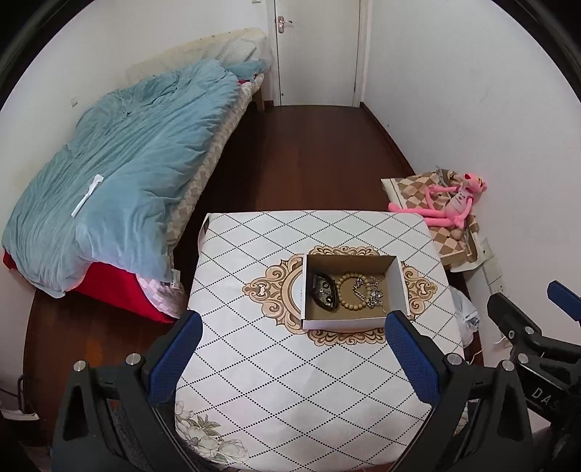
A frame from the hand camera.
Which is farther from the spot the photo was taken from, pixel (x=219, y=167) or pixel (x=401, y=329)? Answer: Pixel (x=219, y=167)
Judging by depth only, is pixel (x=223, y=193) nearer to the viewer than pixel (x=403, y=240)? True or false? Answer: False
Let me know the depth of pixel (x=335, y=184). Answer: 129 cm
